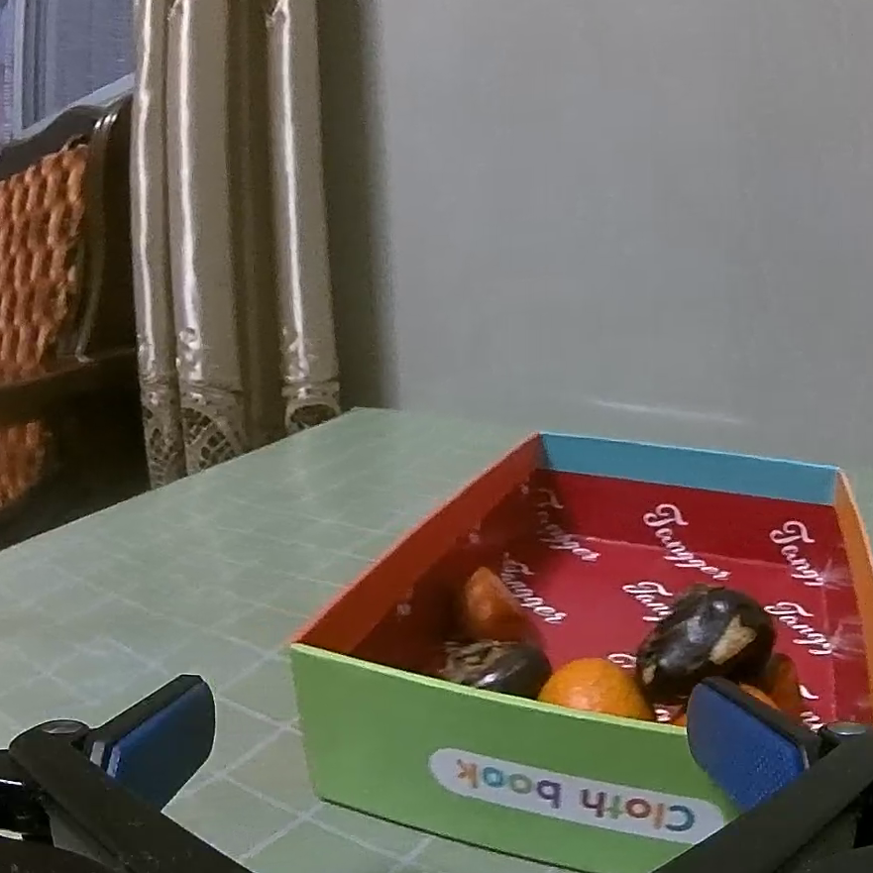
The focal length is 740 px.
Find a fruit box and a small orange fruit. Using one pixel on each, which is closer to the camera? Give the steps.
Fruit box: pixel (594, 533), depth ≈ 40.2 cm
Small orange fruit: pixel (583, 686), depth ≈ 21.5 cm
Comparison: 21.5 < 40.2
Answer: small orange fruit
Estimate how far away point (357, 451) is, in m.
0.59
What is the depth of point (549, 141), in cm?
61.8
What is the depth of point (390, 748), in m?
0.20
